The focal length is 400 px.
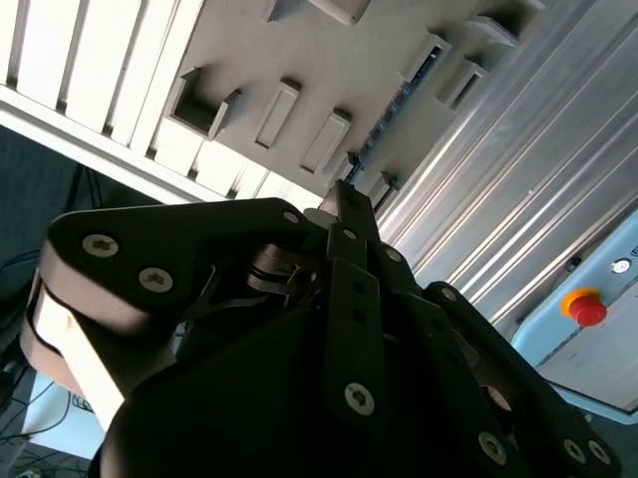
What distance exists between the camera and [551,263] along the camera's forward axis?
40.0 centimetres

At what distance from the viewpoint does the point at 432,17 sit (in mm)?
286

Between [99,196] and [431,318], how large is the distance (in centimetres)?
135.3

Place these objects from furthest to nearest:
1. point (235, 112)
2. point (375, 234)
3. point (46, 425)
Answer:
point (46, 425)
point (235, 112)
point (375, 234)

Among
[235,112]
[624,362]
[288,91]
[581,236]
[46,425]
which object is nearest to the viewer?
[288,91]

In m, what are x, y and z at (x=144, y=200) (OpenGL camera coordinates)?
(-0.560, 0.113, -1.267)

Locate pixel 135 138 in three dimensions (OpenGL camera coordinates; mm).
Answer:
(-160, 85, -344)

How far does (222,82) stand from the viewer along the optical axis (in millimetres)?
313

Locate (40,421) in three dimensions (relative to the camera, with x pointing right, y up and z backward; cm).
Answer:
(-120.7, -81.0, -169.7)

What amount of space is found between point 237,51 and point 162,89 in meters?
0.072

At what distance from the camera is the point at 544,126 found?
1.077 feet

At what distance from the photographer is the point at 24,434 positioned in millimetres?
1733

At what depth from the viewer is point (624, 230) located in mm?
342

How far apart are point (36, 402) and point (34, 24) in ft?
6.100

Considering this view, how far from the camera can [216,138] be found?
33.8cm

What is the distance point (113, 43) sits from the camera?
305 mm

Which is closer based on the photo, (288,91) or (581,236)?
(288,91)

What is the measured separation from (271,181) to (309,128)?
0.207 ft

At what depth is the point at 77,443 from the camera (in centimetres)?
176.8

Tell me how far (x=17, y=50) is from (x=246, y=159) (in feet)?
0.646

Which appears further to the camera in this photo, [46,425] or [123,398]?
[46,425]

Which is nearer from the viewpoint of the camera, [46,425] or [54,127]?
[54,127]

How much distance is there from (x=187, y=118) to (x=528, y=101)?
0.271 m
